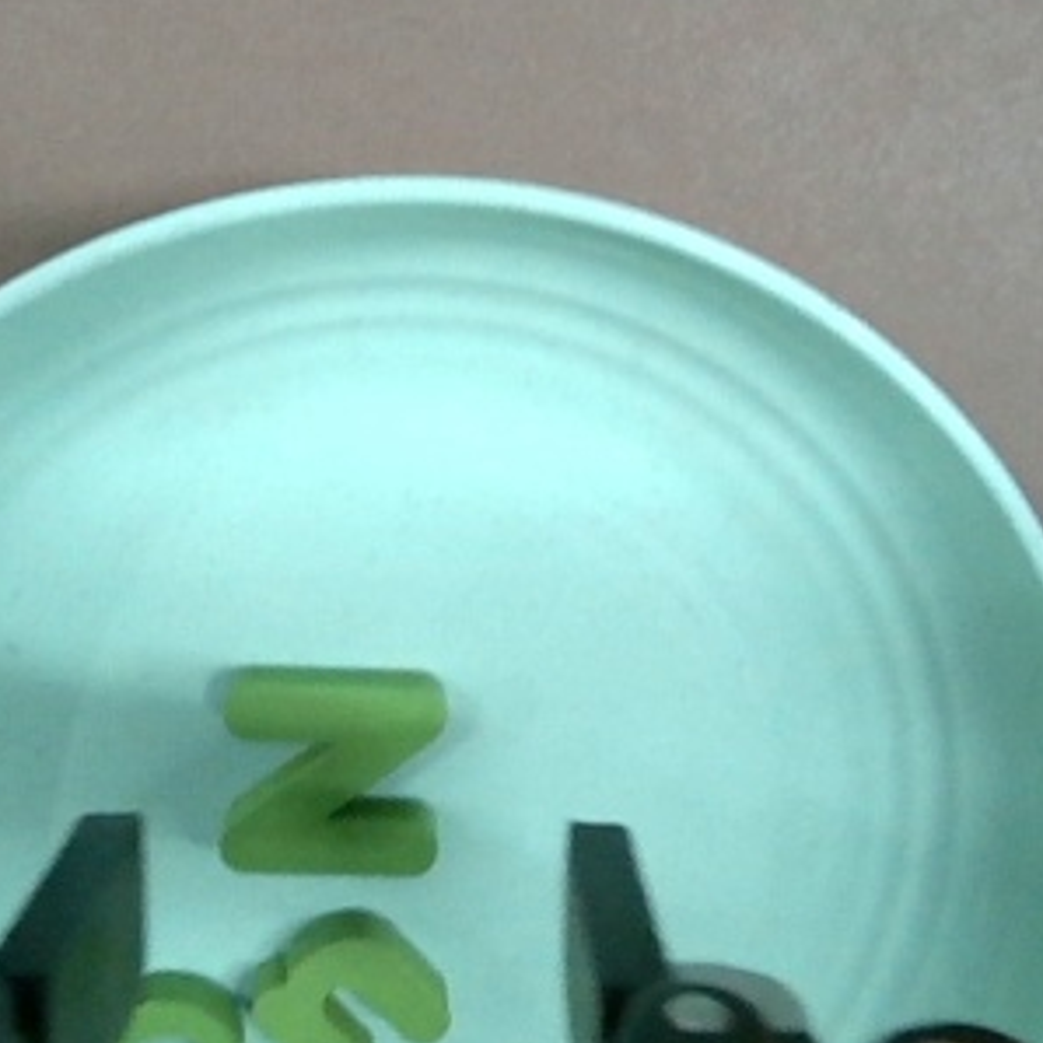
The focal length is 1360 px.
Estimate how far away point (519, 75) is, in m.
0.19
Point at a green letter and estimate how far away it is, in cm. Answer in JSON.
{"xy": [306, 820], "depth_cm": 19.4}
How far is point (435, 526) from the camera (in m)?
0.19
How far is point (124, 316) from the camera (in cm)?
17.2
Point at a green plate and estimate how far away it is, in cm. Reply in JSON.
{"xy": [533, 446], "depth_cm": 19.0}
